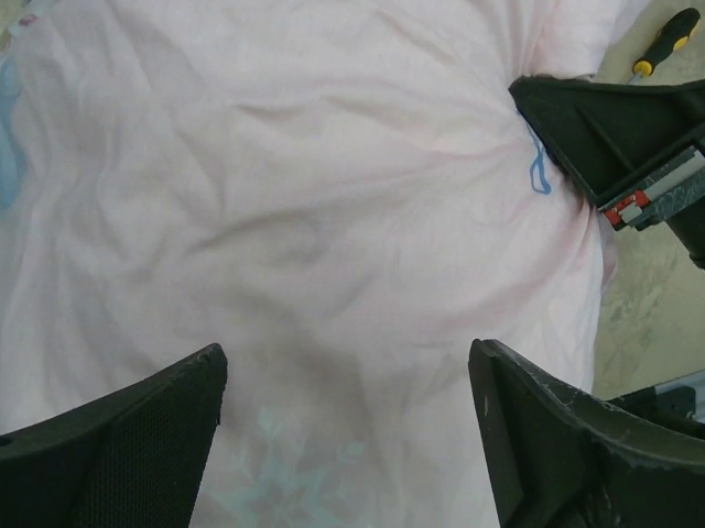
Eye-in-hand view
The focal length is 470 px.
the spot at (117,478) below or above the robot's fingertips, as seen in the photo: below
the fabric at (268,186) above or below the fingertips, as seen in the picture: above
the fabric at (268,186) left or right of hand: left
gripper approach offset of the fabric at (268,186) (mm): 75
